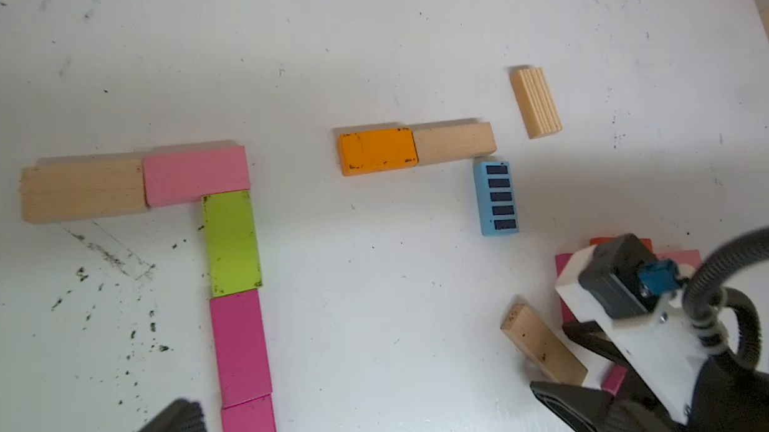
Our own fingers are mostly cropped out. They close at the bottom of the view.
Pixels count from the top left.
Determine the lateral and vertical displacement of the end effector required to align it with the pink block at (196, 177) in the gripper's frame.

Move the gripper 134 mm left and 26 mm down.

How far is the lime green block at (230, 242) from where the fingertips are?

Approximately 201 mm.

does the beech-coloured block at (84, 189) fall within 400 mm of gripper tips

Yes.

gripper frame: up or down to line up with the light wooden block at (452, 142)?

The gripper should go down.

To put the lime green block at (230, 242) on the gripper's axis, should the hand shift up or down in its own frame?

Move the gripper down.

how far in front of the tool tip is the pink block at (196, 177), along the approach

It's 176 mm.

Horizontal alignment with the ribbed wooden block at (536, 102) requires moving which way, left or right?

Right.

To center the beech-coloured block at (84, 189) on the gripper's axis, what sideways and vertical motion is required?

Move 188 mm left and 22 mm down.

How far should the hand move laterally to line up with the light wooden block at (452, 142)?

Just about 35 mm right.

